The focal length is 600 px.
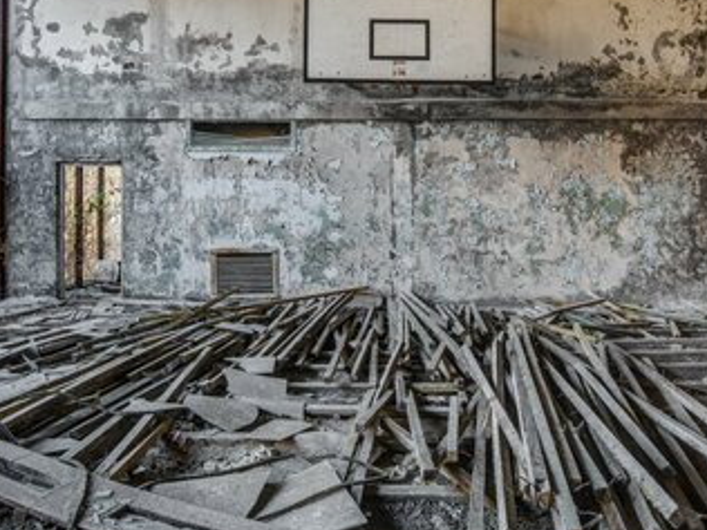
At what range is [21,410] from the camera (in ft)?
10.6

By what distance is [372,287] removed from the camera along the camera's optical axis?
6.95m

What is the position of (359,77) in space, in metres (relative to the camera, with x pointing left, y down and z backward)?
(-0.08, -2.09, -6.46)

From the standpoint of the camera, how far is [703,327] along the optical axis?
17.2 feet

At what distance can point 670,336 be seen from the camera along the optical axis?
492cm

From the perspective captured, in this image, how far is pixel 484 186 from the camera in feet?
22.3

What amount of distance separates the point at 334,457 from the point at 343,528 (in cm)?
65

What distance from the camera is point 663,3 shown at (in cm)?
659

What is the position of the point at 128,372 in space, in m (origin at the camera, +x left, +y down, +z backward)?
(1.43, 0.68, -4.07)

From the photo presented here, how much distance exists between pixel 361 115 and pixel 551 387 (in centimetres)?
424

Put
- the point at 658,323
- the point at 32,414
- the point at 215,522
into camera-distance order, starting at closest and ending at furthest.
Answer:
1. the point at 215,522
2. the point at 32,414
3. the point at 658,323

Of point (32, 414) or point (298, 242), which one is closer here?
point (32, 414)

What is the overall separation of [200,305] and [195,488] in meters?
3.86

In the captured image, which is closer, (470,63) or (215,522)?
(215,522)

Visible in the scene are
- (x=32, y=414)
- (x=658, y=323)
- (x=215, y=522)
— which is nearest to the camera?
(x=215, y=522)

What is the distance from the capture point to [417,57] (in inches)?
251

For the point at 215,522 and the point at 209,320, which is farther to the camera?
the point at 209,320

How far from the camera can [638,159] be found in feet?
21.8

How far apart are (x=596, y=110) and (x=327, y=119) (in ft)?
10.2

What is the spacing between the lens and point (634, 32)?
6.64m

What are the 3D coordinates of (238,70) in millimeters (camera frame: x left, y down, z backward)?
(1336, -2314, -7016)

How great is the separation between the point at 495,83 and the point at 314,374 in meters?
4.31

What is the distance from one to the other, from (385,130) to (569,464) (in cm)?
502
